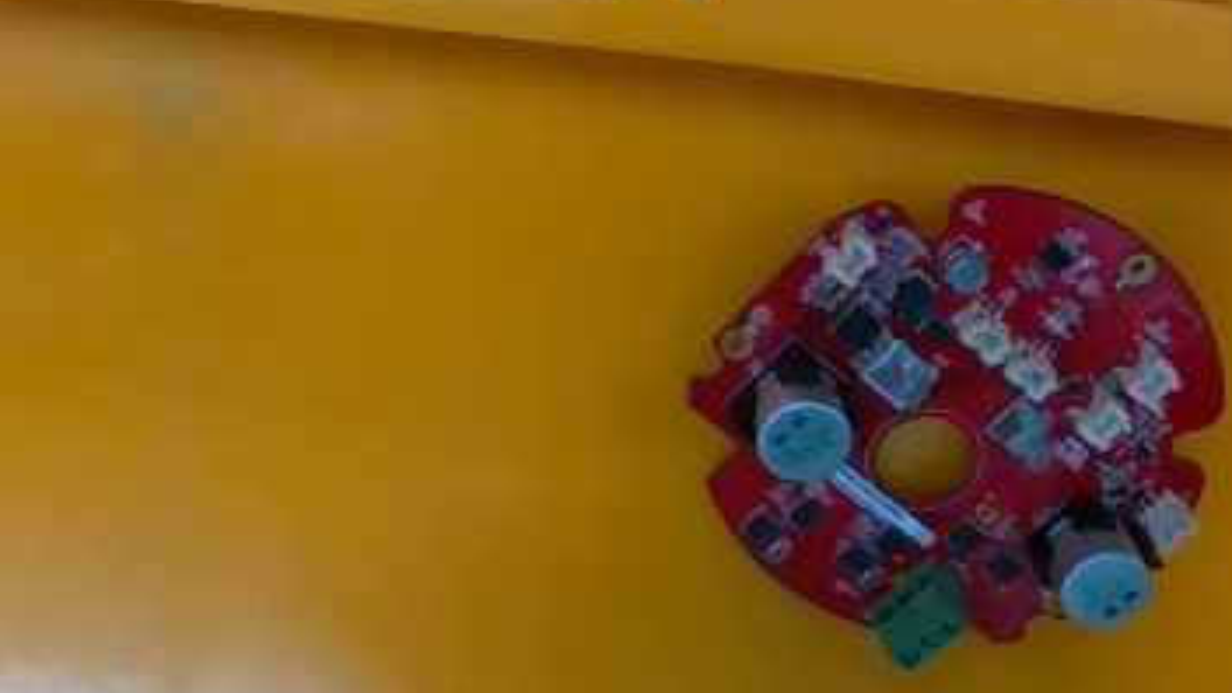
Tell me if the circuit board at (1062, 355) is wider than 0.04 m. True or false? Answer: True.
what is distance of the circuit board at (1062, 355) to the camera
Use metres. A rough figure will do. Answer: The circuit board at (1062, 355) sits about 0.24 m away.
